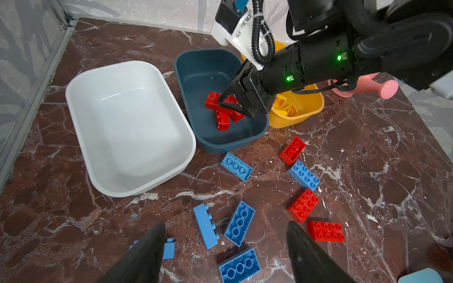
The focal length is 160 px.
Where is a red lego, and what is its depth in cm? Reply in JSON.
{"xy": [305, 201], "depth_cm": 32.8}
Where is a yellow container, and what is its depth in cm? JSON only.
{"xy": [309, 103], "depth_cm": 43.2}
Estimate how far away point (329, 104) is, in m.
0.50
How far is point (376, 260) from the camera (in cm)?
32.5
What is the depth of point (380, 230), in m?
0.35
